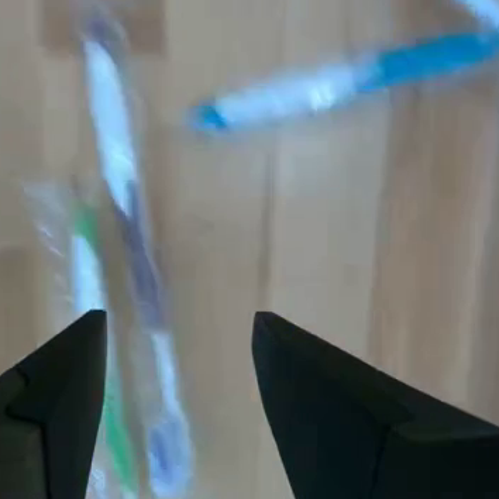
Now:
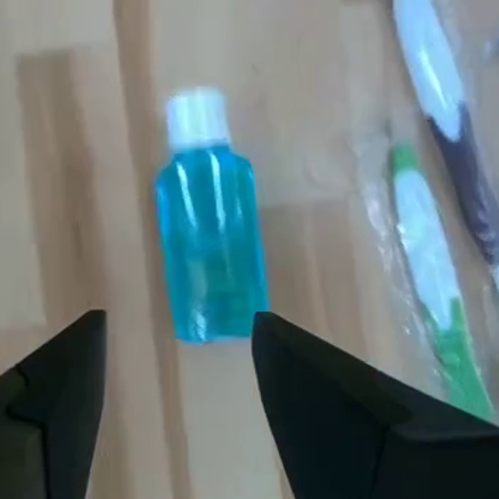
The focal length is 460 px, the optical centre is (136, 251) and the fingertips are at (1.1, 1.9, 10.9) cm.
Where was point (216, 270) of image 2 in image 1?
out of view
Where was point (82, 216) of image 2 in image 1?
out of view
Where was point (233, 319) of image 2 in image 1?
out of view
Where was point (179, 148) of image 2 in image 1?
out of view
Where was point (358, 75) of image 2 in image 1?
[54, 128]
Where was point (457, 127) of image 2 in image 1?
[126, 200]
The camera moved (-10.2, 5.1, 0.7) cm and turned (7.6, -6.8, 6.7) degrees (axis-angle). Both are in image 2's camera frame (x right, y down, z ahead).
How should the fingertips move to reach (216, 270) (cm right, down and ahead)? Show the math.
Match in image 1: out of view, so can't triangulate
Depth by eye ~ 16.3 cm
Right of the camera = (x - centre x) * depth / focal length = (216 - 136) * 16.3 / 460 = 2.8 cm
Down from the camera = (y - centre y) * depth / focal length = (270 - 251) * 16.3 / 460 = 0.7 cm
From the fingertips = (right, down, depth) - fingertips = (2.8, 0.7, 16.3) - (1.1, 1.9, 10.9) = (1.7, -1.2, 5.4) cm
Between the fingers? no
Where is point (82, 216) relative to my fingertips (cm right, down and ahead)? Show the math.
Match in image 1: out of view, so can't triangulate
Depth by eye ~ 18.5 cm
Right of the camera = (x - centre x) * depth / focal length = (82 - 136) * 18.5 / 460 = -2.2 cm
Down from the camera = (y - centre y) * depth / focal length = (216 - 251) * 18.5 / 460 = -1.4 cm
From the fingertips = (right, down, depth) - fingertips = (-2.2, -1.4, 18.5) - (1.1, 1.9, 10.9) = (-3.3, -3.3, 7.6) cm
Between the fingers? no
